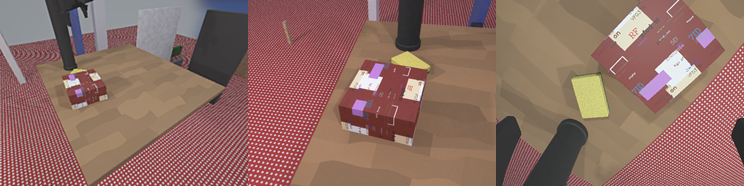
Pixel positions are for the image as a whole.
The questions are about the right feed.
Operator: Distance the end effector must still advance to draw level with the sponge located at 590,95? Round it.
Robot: Something like 30 centimetres.
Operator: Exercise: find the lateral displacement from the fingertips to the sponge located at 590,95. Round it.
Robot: Roughly 8 centimetres left for the sponge located at 590,95.
